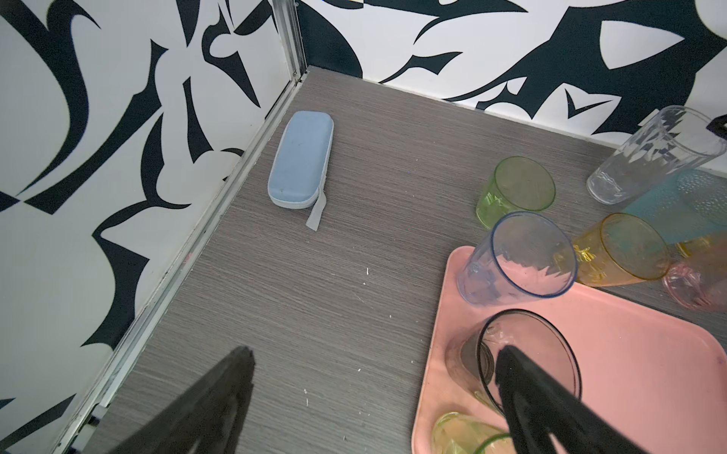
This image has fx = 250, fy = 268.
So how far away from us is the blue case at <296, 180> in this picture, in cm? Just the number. 39.3
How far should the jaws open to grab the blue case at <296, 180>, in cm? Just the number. 8.4
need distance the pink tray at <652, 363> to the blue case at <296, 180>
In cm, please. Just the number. 54.9
